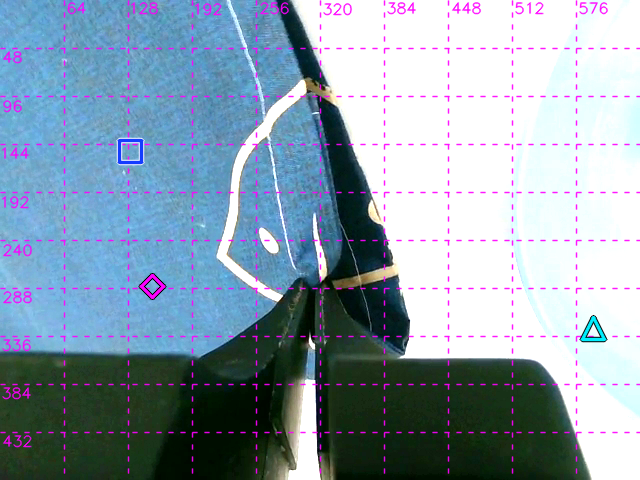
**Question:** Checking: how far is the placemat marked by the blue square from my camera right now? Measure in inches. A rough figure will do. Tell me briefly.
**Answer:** The placemat marked by the blue square sits about 7 in away.

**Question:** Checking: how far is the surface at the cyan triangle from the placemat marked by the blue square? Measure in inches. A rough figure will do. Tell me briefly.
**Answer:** Just about 7 in.

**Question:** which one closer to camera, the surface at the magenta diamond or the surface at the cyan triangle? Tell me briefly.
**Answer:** Looks like the surface at the cyan triangle.

